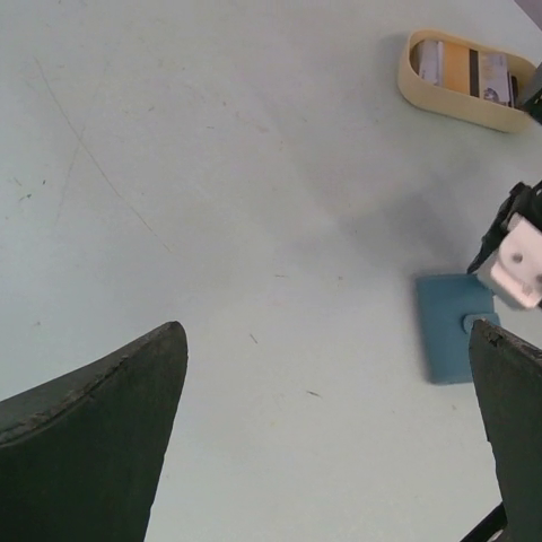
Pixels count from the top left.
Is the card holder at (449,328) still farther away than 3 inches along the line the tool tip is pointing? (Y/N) Y
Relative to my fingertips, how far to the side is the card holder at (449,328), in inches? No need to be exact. Right: 4 inches
